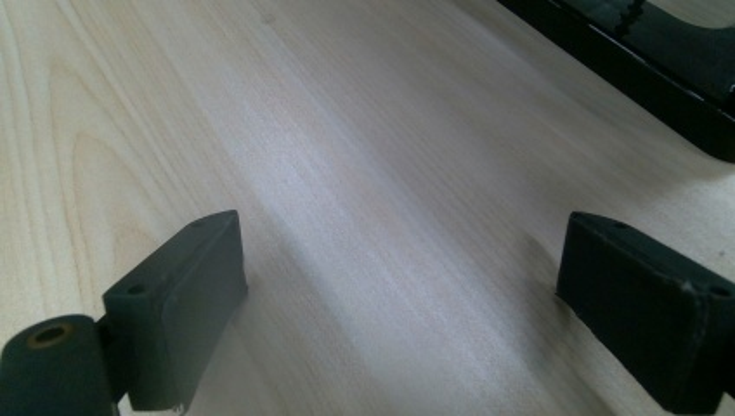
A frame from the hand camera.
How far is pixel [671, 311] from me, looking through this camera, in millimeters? It's about 61 mm away.
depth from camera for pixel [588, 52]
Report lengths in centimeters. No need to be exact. I'd say 14 cm.
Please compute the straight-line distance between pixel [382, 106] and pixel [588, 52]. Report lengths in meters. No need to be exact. Looks like 0.08 m.
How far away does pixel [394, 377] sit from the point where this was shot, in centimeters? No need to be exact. I'd say 9 cm.
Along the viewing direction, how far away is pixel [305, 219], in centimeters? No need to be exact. 11 cm.
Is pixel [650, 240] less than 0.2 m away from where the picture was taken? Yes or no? Yes.
